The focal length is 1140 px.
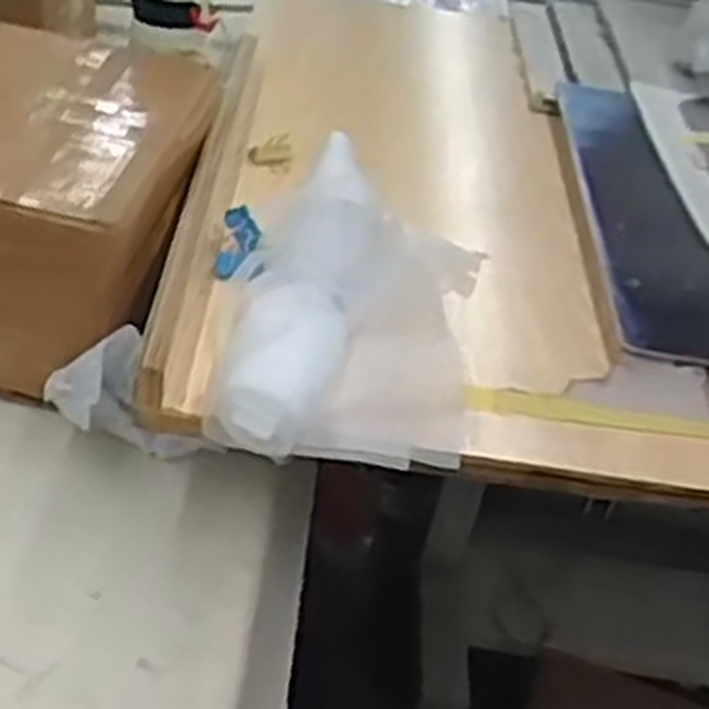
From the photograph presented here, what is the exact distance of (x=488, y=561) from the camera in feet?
5.161

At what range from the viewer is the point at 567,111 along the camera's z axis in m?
1.136

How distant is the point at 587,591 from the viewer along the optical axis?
5.382ft

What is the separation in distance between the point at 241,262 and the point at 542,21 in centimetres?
78.4

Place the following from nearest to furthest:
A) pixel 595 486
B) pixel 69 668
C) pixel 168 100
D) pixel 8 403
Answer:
pixel 69 668 < pixel 595 486 < pixel 8 403 < pixel 168 100

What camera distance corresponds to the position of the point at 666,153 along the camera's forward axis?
41.91 inches

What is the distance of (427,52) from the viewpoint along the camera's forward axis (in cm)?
127.2

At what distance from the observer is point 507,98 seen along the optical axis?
119.2 centimetres

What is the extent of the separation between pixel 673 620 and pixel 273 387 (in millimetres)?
1215

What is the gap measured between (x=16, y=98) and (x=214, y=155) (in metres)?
0.158

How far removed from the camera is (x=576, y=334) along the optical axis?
0.804m

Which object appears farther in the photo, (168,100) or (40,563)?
(168,100)

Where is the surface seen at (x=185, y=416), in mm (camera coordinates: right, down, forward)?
(-96, 35, 644)

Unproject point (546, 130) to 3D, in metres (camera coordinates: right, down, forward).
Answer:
(0.180, -0.212, 1.123)

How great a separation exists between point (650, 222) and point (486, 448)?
340mm

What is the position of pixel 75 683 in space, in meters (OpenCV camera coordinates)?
(-0.148, 0.175, 0.587)

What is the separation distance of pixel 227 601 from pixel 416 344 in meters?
0.200

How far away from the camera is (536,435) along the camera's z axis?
688 mm

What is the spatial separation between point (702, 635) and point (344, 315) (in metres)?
1.169

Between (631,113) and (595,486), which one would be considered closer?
(595,486)

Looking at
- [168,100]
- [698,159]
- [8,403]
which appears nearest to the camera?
[8,403]

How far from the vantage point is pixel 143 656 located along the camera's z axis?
60.6 cm

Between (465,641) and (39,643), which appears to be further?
(465,641)
